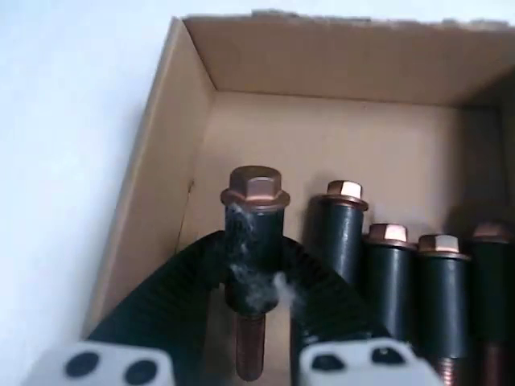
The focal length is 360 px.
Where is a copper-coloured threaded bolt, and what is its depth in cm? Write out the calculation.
Location: (249, 326)
Opposite edges: (235, 347), (263, 348)
Apparent size = sqrt((263 - 235)**2 + (348 - 347)**2) = 28 px
True size ~ 1.0 cm
Distance = focal length * true size / apparent size = 360 * 1.0 / 28 = 12.9 cm
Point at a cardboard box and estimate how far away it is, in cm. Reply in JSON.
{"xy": [399, 108], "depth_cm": 18.5}
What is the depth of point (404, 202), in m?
0.17
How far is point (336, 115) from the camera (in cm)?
18.8
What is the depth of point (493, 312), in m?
0.13
